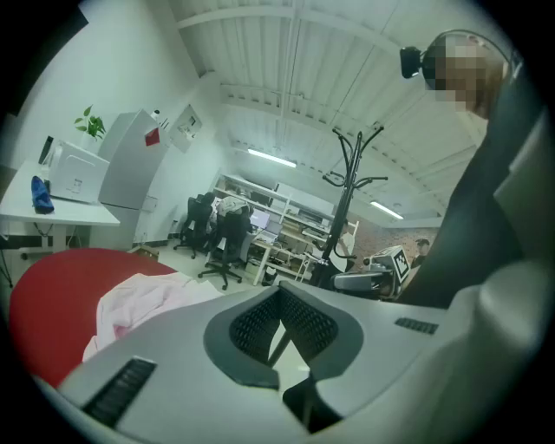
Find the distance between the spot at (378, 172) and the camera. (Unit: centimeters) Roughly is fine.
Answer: 224 cm
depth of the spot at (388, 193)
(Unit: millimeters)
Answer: 2723 mm
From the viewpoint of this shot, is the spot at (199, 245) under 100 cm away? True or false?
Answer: false
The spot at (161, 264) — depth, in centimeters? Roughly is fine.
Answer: 42 cm
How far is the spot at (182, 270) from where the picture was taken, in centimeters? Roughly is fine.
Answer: 146 cm
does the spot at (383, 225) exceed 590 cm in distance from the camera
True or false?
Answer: false
